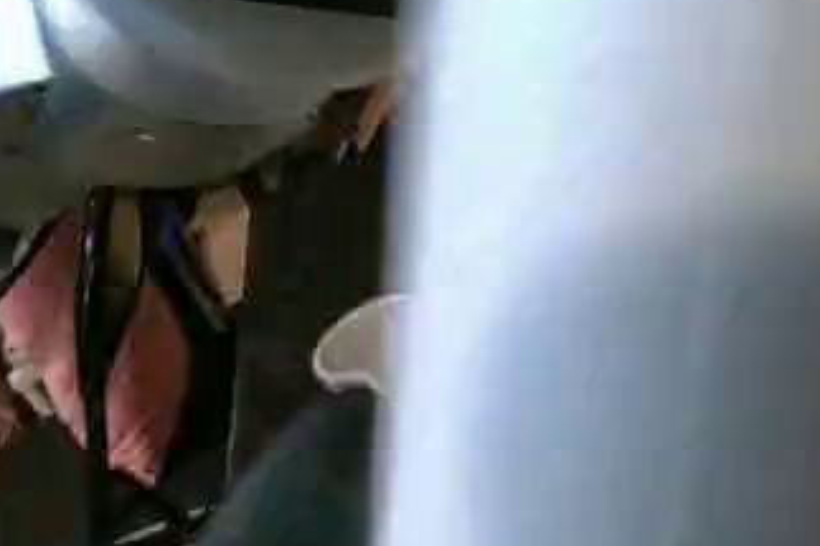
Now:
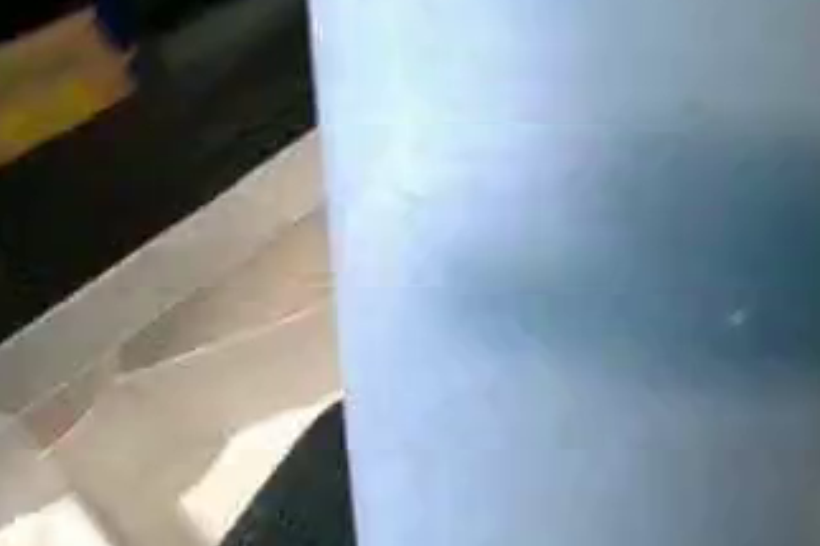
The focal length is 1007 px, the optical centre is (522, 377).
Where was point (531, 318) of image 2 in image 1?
moved
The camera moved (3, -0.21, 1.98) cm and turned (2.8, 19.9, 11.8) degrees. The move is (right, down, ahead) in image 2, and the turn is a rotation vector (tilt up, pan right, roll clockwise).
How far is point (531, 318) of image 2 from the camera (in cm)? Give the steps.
Same point in image 1: it moved, so can't triangulate
Depth by eye ≈ 5.4 cm
